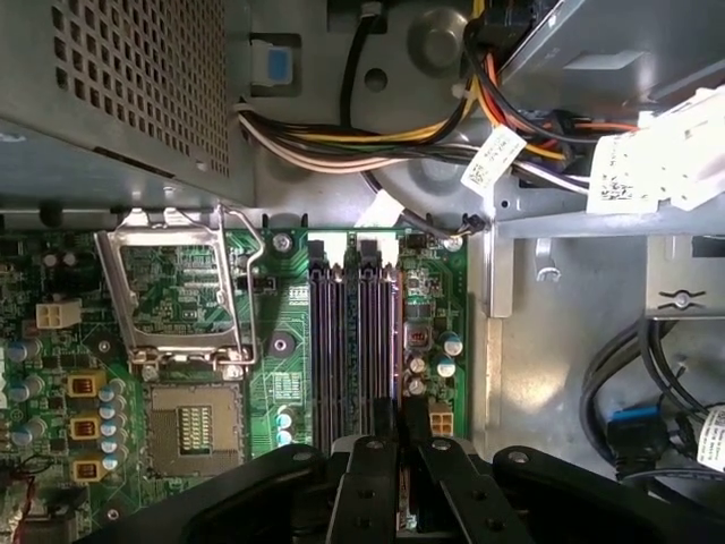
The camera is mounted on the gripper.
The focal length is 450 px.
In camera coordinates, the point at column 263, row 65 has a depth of 19.1 centimetres.
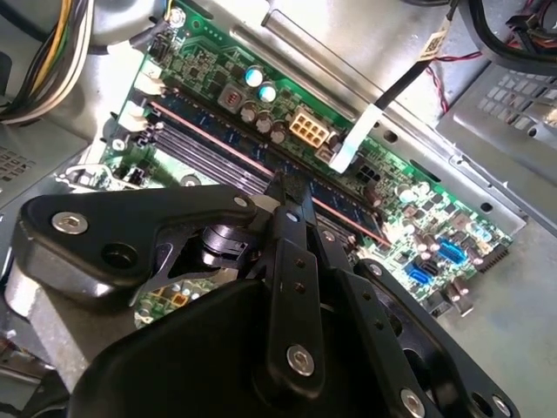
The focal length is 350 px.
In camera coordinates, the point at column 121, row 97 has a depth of 18.4 centimetres.
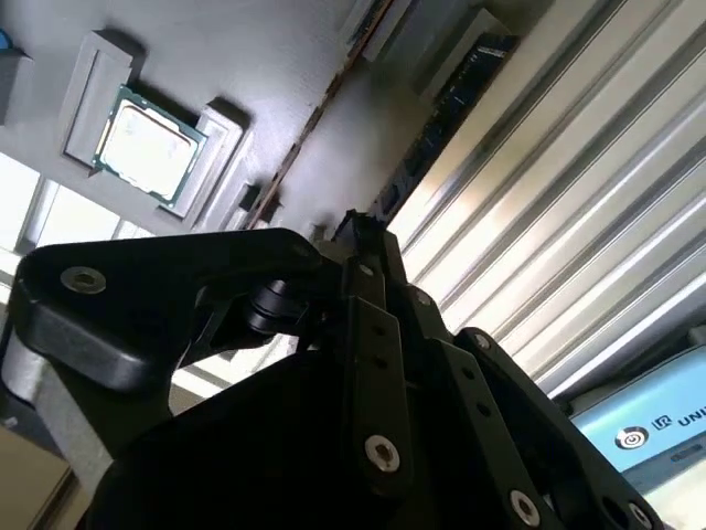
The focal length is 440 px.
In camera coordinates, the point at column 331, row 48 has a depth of 17.1 centimetres.
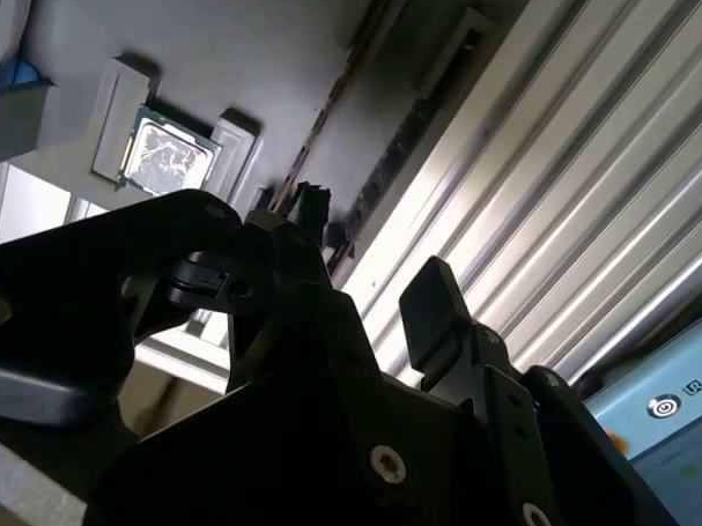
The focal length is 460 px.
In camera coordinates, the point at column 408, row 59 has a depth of 19.1 centimetres.
